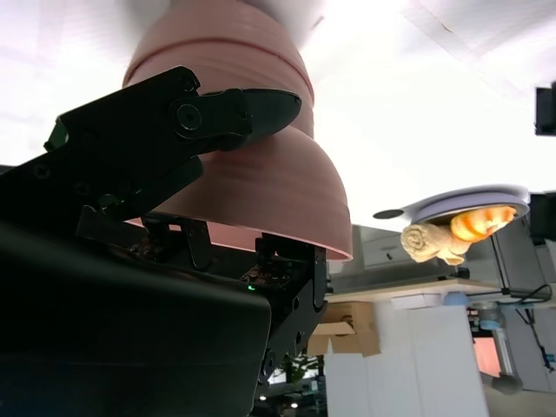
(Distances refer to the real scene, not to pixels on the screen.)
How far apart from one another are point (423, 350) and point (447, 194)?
165.6 cm

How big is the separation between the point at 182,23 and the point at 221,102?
117 mm

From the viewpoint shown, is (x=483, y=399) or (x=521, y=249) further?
(x=521, y=249)

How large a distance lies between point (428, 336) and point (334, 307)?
0.537 m

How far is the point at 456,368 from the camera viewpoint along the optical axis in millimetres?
1785

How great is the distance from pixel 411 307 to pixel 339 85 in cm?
182.6

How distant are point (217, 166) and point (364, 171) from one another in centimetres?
37.9

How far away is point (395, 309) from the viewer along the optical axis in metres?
2.041

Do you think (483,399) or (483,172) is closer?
(483,172)

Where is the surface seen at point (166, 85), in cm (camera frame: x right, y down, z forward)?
(-2.8, -3.1, 8.3)

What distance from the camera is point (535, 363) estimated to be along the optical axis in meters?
2.222

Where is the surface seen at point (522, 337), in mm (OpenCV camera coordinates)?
(1636, 858, 2288)

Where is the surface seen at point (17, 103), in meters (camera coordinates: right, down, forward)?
(-0.231, -0.094, 0.298)

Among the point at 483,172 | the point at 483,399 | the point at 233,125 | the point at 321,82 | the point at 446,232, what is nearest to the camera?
the point at 233,125

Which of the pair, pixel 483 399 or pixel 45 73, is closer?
pixel 45 73

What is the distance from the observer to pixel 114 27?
232 mm

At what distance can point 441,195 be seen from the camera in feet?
1.866

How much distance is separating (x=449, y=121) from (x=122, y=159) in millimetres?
371

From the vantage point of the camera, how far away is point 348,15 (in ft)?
0.769

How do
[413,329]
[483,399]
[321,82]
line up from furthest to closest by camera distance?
[413,329]
[483,399]
[321,82]

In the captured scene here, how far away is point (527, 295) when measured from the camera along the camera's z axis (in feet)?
6.350

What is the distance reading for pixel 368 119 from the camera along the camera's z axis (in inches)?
13.95

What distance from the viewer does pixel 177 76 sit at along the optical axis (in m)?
0.086
